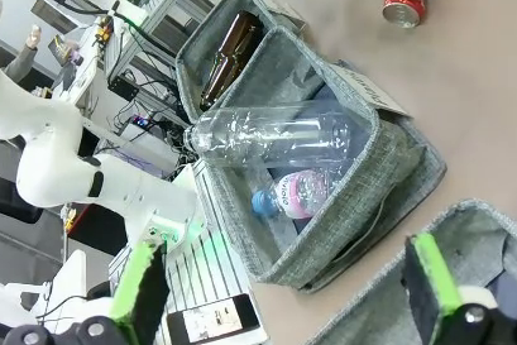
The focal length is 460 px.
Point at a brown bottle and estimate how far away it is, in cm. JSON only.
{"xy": [243, 37], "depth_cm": 87.9}
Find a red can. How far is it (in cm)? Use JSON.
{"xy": [403, 9], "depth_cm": 57.5}
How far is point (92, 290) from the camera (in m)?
1.068
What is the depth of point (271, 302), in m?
0.536
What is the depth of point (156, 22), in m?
2.172
